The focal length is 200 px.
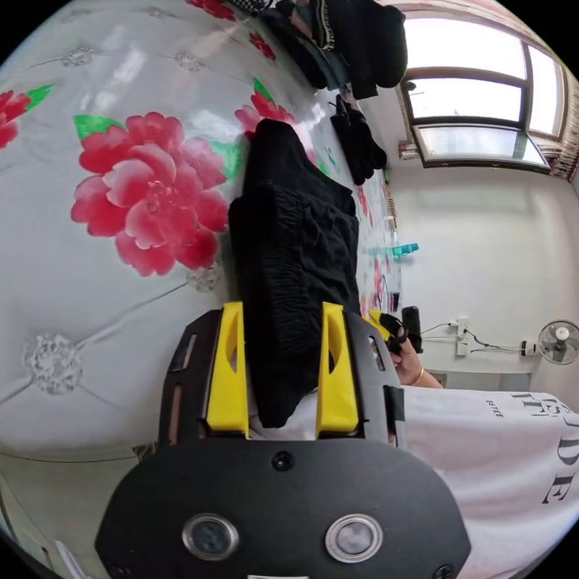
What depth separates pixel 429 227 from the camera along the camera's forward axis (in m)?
1.696

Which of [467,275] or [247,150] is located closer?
[247,150]

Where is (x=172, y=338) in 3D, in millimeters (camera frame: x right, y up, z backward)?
(-88, -36, -134)

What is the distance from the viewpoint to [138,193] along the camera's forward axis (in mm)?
116

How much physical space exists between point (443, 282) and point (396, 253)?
52.1 cm

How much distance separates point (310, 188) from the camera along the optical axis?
0.286 metres

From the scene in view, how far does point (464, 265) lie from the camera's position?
4.743 feet

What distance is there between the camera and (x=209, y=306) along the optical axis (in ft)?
0.539

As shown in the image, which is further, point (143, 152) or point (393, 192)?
point (393, 192)

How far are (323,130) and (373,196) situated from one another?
0.695m

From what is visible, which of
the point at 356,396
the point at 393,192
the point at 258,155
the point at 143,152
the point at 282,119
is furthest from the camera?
the point at 393,192

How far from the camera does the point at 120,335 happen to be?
0.337 feet

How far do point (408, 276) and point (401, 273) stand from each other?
0.234ft

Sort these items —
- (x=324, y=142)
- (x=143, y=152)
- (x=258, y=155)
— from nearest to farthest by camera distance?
(x=143, y=152), (x=258, y=155), (x=324, y=142)

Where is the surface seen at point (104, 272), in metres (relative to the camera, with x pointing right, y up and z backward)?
(-0.117, 0.013, -0.097)

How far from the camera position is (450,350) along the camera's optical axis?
4.594 ft

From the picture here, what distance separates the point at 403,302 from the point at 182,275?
6.460 ft

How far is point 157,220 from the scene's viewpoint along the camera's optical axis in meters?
0.129

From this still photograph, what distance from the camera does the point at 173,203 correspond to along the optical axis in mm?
140

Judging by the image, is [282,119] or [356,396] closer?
[356,396]

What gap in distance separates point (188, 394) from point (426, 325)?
6.533 ft

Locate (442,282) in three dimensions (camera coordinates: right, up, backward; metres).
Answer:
(1.388, 0.079, -1.553)

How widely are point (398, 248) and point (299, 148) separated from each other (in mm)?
1819
